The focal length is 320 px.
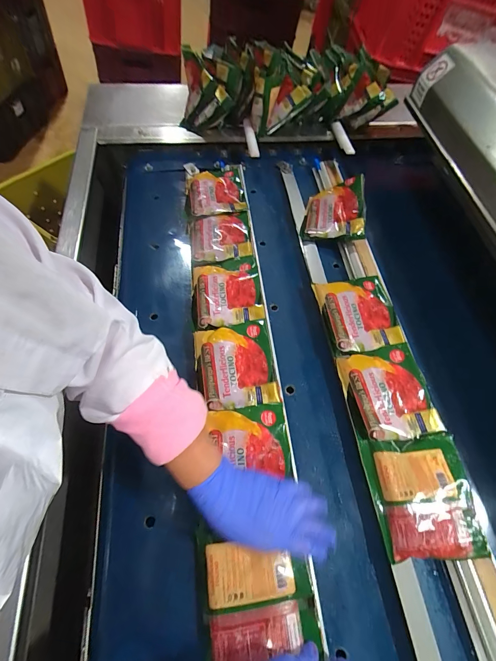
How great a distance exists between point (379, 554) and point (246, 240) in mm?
541

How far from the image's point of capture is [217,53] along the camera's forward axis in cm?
76.8

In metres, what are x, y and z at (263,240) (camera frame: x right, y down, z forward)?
(0.033, -0.190, 0.677)

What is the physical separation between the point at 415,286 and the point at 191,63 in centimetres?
72.0

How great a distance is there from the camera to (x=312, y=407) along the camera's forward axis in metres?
0.515

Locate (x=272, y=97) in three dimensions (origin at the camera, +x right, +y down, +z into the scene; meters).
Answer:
(0.056, -0.541, 0.746)

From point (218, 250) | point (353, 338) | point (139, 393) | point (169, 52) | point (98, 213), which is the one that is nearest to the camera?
point (139, 393)

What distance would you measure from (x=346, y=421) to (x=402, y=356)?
143mm

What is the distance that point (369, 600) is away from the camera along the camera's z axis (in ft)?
1.312

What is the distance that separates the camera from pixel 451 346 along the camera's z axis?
1.942 ft

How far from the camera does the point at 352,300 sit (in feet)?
1.882

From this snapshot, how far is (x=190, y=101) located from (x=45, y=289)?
759 millimetres

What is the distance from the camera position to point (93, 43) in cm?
122.9

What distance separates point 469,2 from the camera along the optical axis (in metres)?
0.841

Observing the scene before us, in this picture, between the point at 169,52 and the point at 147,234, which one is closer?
the point at 147,234

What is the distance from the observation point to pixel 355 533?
0.430 metres

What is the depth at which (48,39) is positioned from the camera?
1.853 metres

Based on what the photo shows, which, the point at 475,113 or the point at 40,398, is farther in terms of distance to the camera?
the point at 475,113

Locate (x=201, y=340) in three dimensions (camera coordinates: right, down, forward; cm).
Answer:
(-7.7, 1.7, 53.0)

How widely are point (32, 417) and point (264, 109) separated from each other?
2.622 feet

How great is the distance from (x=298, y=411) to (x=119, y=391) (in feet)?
0.954

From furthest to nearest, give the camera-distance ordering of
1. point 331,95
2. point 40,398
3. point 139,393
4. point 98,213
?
point 98,213 → point 331,95 → point 139,393 → point 40,398

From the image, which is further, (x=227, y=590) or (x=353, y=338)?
(x=353, y=338)
